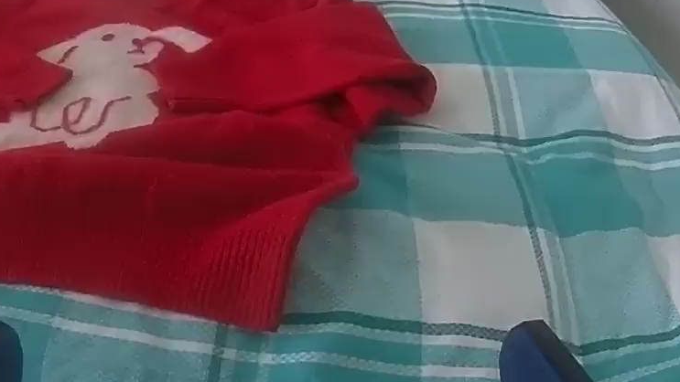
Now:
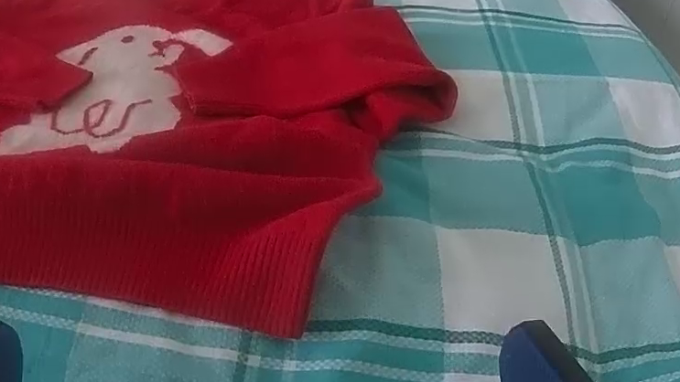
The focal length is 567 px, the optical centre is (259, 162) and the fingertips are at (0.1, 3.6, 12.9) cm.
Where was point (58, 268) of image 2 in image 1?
[33, 263]
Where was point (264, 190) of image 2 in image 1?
[240, 184]
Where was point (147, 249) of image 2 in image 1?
[123, 243]
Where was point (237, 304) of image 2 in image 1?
[212, 298]
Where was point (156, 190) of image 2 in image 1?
[133, 185]
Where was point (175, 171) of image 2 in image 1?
[151, 166]
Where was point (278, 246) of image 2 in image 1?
[253, 239]
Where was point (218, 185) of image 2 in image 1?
[194, 179]
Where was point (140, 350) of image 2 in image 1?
[116, 344]
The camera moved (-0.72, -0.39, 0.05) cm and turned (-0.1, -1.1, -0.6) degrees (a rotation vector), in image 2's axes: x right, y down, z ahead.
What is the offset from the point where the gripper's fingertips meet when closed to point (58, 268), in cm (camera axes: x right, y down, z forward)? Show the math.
Same point in image 1: (33, 263)
Lens distortion: too large to triangulate
Depth by eye ≈ 27.2 cm
Right of the camera ≈ -10.3 cm
Down from the camera ≈ 5.4 cm
From the fingertips = (right, down, depth) - fingertips = (-10.3, 5.4, 27.2) - (0.1, 3.6, 12.9) = (-10.4, 1.8, 14.3) cm
Is that point where the fingertips would close? no
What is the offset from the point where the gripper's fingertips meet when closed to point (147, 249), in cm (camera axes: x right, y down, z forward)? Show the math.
Same point in image 1: (123, 243)
Lens distortion: too large to triangulate
Depth by eye ≈ 28.0 cm
Right of the camera = (x - centre x) * depth / focal length = (147 - 259) * 28.0 / 567 = -5.5 cm
Down from the camera = (y - centre y) * depth / focal length = (249 - 162) * 28.0 / 567 = 4.3 cm
From the fingertips = (right, down, depth) - fingertips = (-5.5, 4.3, 28.0) - (0.1, 3.6, 12.9) = (-5.6, 0.7, 15.1) cm
Is that point where the fingertips would close? no
